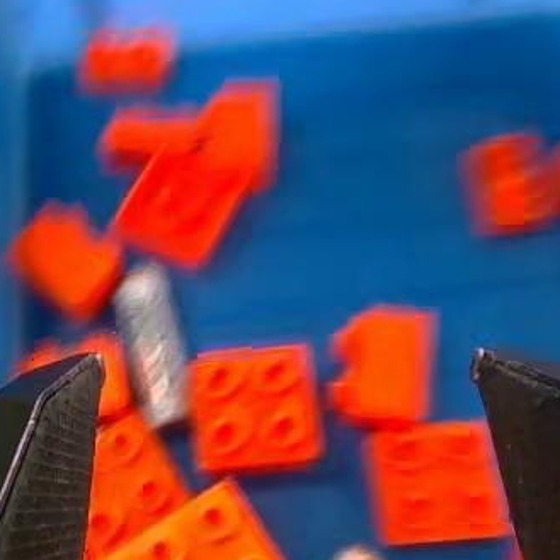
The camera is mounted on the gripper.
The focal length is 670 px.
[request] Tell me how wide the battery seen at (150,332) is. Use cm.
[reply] approx. 1.6 cm
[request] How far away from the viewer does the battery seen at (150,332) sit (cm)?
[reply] approx. 19.3 cm
